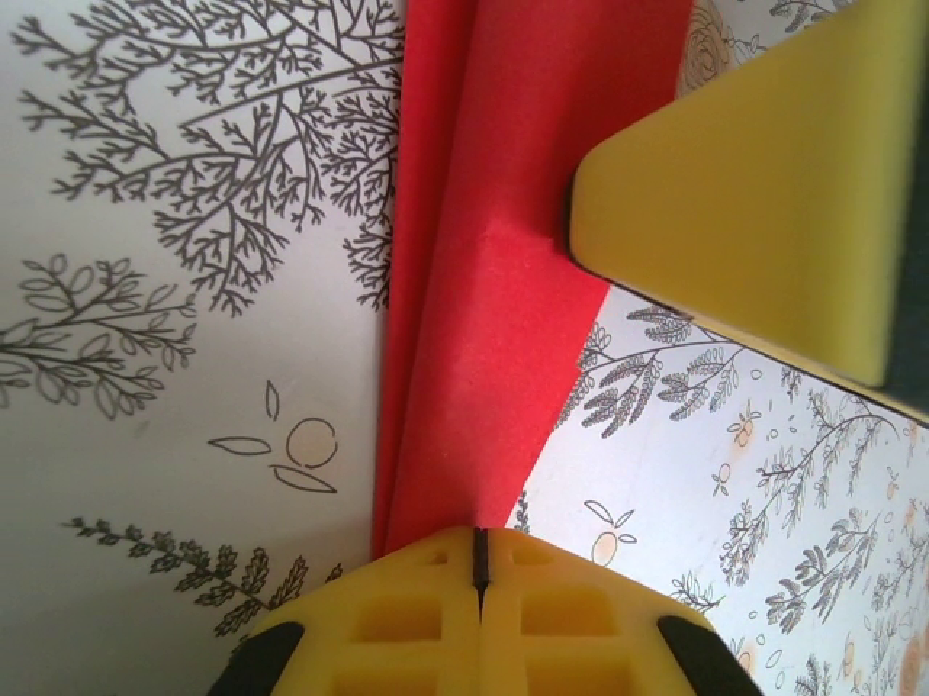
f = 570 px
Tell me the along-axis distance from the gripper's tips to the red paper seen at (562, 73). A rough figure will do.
3 cm
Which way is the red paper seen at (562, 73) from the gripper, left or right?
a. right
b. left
a
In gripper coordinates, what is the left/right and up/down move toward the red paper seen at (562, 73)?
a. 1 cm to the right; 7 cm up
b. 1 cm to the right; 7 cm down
a
